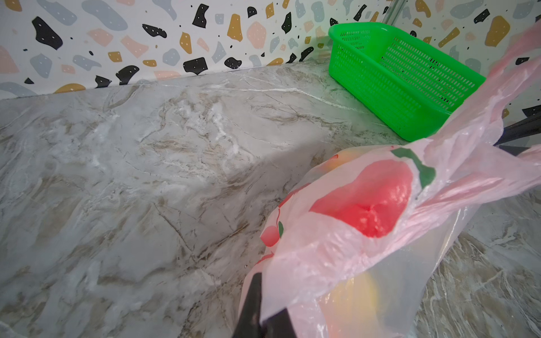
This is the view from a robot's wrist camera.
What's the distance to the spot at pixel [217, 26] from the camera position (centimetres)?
Approximately 44.0 centimetres.

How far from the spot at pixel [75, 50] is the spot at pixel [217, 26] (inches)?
They're about 10.9 inches apart.

